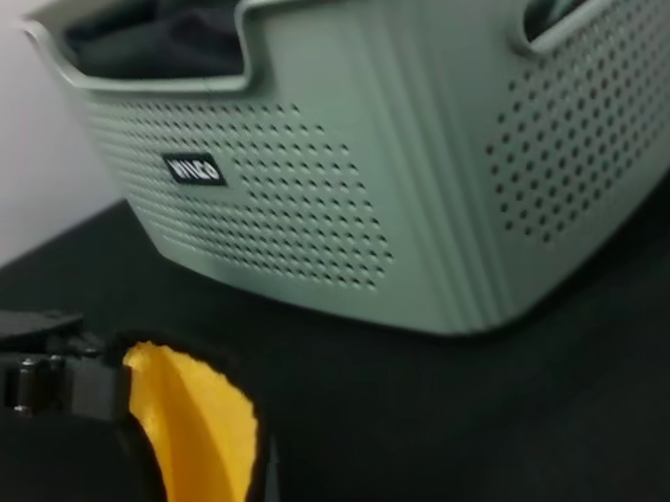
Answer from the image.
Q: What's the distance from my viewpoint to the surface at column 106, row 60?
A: 479 millimeters from the camera.
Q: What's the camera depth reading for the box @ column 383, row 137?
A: 377 millimeters from the camera.
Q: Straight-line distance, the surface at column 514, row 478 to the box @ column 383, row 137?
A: That's roughly 158 millimeters.
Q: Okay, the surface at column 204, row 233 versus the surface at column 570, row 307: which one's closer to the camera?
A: Pretty sure it's the surface at column 570, row 307.
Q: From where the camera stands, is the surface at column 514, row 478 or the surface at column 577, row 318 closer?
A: The surface at column 514, row 478 is closer to the camera.
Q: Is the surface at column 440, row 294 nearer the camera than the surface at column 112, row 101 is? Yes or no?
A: yes
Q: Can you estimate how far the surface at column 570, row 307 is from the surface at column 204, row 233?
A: Just about 231 millimeters.
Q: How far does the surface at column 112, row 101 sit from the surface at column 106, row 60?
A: I get 24 millimeters.
